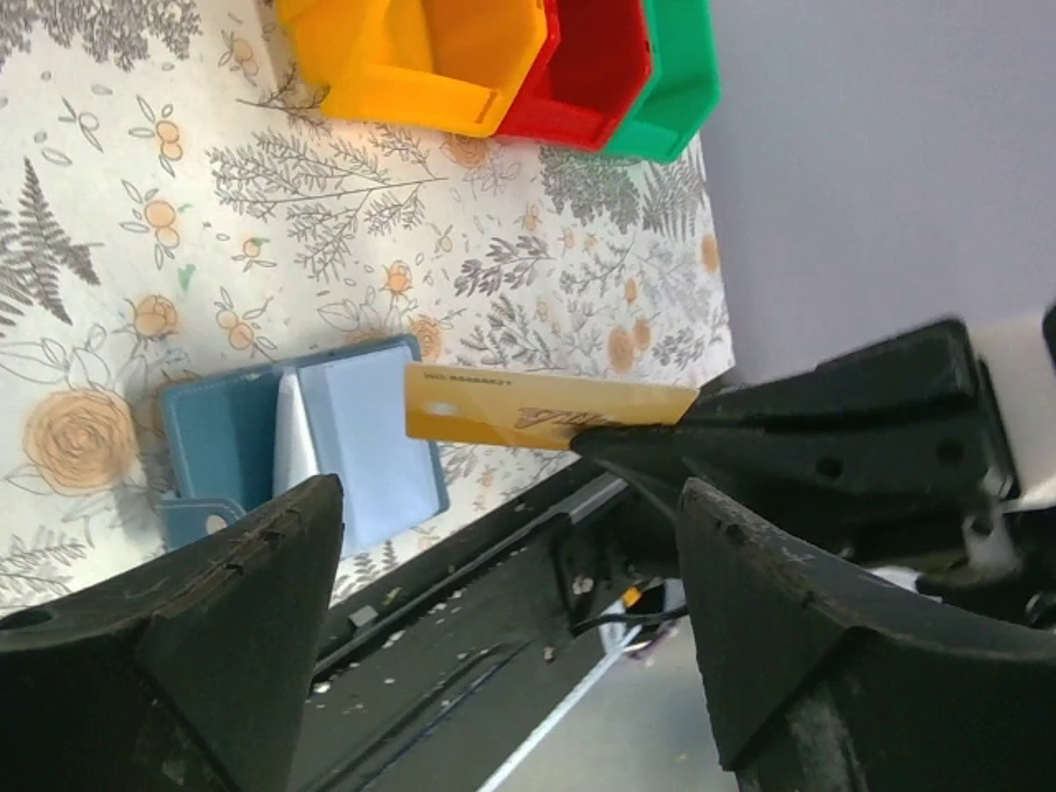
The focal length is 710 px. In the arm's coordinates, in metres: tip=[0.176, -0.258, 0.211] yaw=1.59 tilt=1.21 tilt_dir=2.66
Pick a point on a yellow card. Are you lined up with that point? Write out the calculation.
Yellow card: at (469, 405)
Spot straight below the gripper: (97, 480)
Offset right in the image ≈ 0.044 m
Offset up in the image ≈ 0.025 m
Image right, in the arm's axes = (cos(yaw), sin(yaw)) = (cos(1.59), sin(1.59)) = (-0.019, 1.000)
Image up, in the arm's axes = (-sin(yaw), cos(yaw)) = (-1.000, -0.019)
Move = offset right × image right + offset up × image up = 0.044 × (-0.019, 1.000) + 0.025 × (-1.000, -0.019) = (-0.026, 0.044) m
New position = tip + move = (0.176, -0.258) + (-0.026, 0.044) = (0.150, -0.214) m
Distance to move = √((-0.026)² + 0.044²) = 0.051 m
Lined up (within 0.02 m)? 0.051 ≥ 0.02, so no
